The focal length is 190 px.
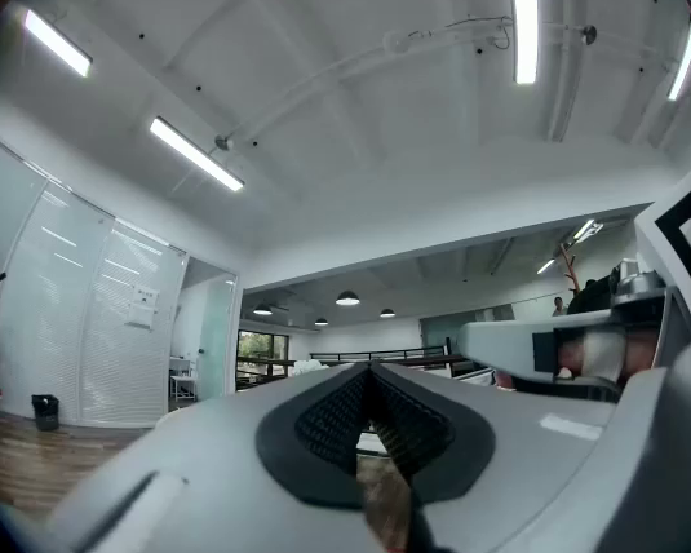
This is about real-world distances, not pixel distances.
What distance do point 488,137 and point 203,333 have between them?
5994 mm

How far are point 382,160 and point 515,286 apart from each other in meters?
6.996

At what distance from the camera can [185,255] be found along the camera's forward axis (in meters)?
2.553

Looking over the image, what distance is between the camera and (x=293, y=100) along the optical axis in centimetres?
190.5

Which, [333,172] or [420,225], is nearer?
[420,225]

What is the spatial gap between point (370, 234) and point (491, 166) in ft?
6.323

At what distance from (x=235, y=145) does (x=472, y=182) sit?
334.1 cm

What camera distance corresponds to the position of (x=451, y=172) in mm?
2208

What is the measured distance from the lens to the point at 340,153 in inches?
105.51

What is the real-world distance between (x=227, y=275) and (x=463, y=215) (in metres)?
3.818

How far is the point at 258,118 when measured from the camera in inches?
81.61

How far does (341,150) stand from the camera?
103.84 inches

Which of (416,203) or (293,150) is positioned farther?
(293,150)

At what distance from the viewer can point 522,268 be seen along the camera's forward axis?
5841 mm

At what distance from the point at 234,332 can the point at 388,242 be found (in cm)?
287.6

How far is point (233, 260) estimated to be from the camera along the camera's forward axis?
334.7cm

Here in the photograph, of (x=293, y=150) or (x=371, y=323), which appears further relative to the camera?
(x=371, y=323)

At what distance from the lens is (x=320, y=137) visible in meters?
2.440

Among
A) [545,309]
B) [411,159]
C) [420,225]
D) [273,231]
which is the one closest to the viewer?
[420,225]

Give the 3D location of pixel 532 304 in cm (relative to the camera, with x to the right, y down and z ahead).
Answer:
(706.0, 113.5, 545.0)

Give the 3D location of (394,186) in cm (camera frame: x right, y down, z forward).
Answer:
(68.9, -129.7, 257.7)

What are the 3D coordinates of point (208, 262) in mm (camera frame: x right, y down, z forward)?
(-2254, -208, 2904)

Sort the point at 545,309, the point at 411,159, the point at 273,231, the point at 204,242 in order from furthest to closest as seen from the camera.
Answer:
the point at 545,309 → the point at 273,231 → the point at 204,242 → the point at 411,159
